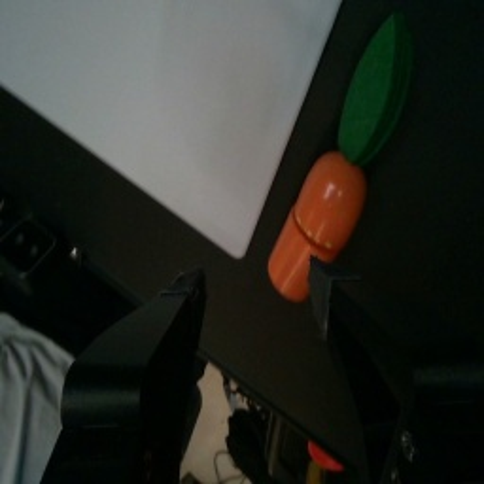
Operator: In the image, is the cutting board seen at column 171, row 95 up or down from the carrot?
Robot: Up.
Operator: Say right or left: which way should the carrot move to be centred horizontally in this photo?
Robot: Left.
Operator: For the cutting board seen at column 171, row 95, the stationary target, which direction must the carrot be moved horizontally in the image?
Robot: Left.
